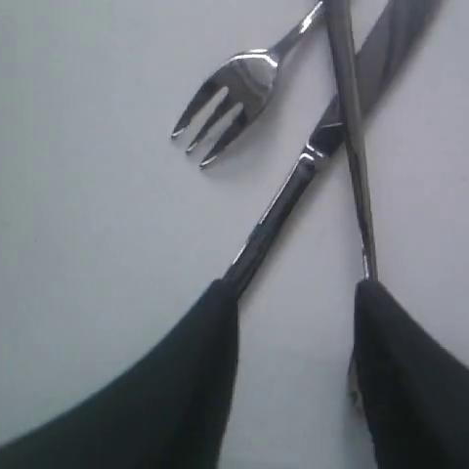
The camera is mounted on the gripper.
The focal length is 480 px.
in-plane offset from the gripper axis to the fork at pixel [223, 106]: left by 0.03 metres and up by 0.05 metres
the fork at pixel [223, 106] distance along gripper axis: 0.10 metres
